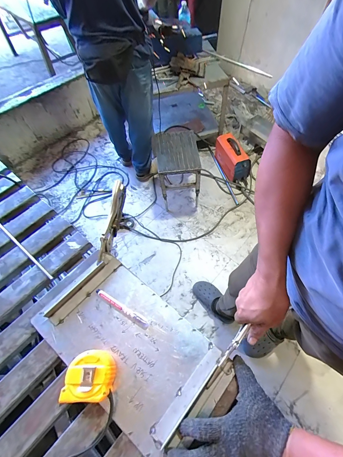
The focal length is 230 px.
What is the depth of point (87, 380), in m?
0.382
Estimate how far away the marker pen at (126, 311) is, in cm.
47.1
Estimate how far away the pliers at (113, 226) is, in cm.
55.0
